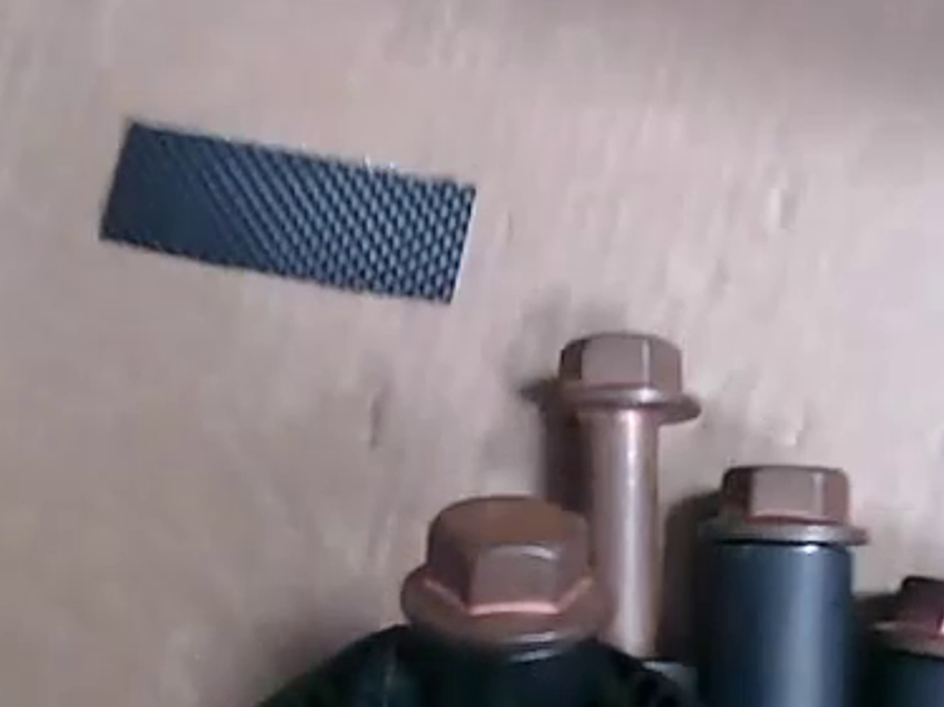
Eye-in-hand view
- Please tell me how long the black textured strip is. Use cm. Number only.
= 4.9
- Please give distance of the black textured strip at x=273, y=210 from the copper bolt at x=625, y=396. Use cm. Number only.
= 5.8
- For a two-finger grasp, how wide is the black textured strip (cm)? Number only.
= 1.7
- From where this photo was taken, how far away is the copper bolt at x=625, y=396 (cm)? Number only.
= 14.1
